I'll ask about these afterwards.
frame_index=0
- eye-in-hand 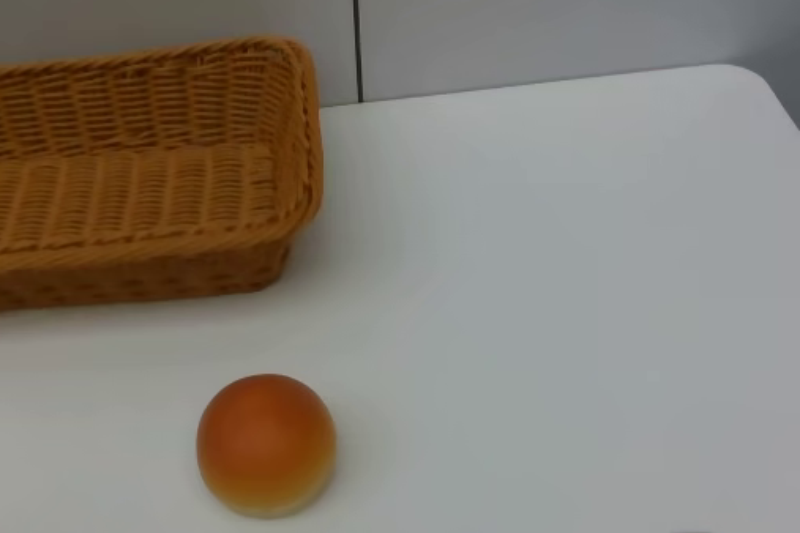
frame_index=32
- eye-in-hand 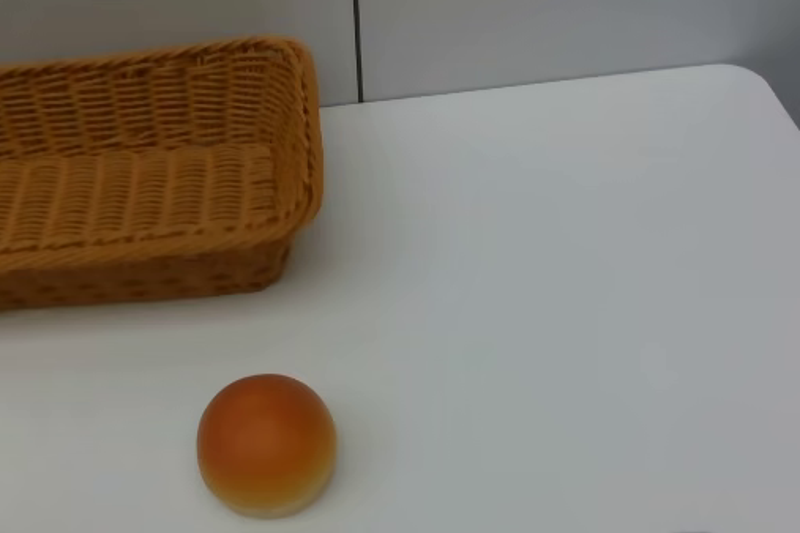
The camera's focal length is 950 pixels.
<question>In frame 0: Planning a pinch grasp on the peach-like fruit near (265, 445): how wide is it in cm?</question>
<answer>6.4 centimetres</answer>
